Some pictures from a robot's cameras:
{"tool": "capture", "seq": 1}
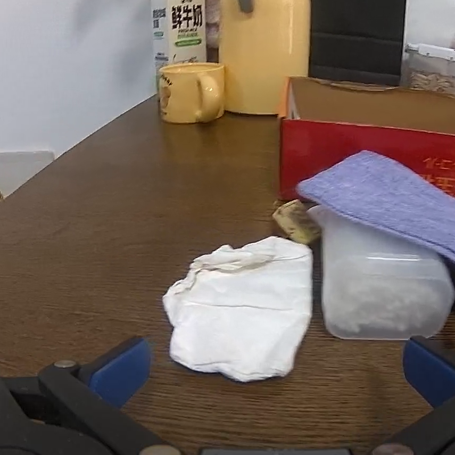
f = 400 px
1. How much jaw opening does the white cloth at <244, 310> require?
Around 8.0cm
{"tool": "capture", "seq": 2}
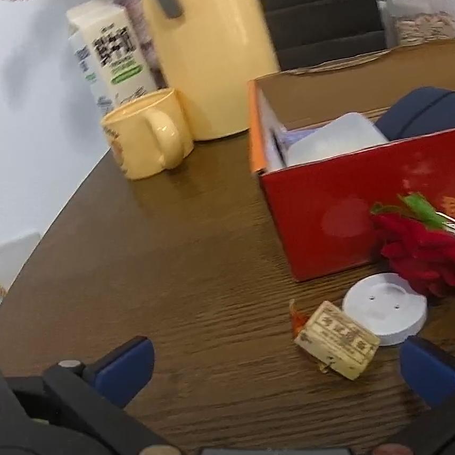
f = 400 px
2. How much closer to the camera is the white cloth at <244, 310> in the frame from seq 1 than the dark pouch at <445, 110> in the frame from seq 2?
4.0cm
